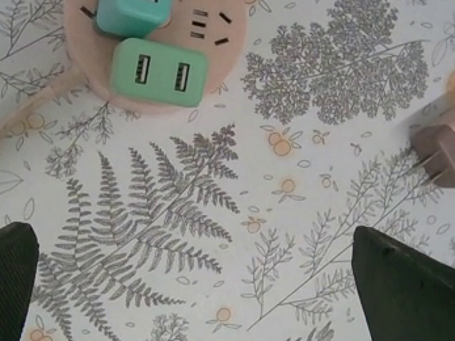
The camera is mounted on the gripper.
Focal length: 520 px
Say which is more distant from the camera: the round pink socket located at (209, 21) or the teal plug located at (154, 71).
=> the round pink socket
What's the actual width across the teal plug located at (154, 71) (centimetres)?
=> 2.5 centimetres
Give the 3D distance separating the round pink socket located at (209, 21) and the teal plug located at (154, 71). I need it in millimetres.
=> 73 millimetres
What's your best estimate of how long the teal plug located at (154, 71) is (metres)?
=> 0.041 metres
